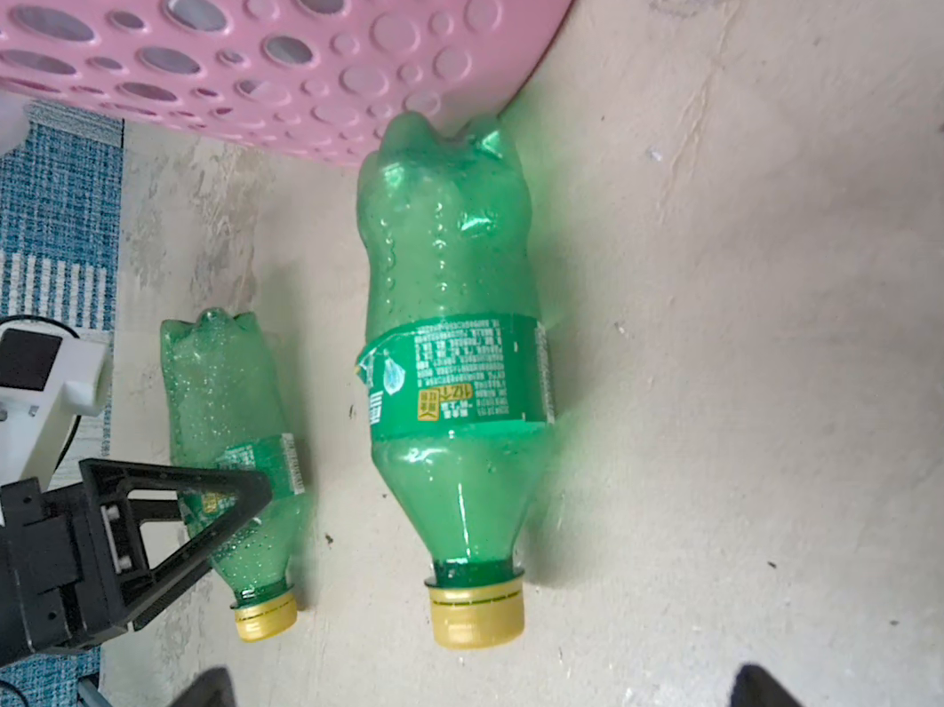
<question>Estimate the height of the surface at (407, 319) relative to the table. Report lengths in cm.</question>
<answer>5.9 centimeters.</answer>
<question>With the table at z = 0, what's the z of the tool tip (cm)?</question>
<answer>10.4 centimeters.</answer>
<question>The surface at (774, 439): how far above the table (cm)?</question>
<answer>0.0 centimeters.</answer>
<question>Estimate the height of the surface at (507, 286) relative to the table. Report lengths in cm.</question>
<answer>3.5 centimeters.</answer>
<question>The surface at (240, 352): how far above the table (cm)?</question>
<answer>3.6 centimeters.</answer>
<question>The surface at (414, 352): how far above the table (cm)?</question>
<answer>6.0 centimeters.</answer>
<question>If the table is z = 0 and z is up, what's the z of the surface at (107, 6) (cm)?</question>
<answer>13.9 centimeters.</answer>
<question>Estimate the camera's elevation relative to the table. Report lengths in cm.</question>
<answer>17.3 centimeters.</answer>
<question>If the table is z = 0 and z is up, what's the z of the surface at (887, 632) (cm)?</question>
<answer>0.0 centimeters.</answer>
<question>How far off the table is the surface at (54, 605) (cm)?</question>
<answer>12.0 centimeters.</answer>
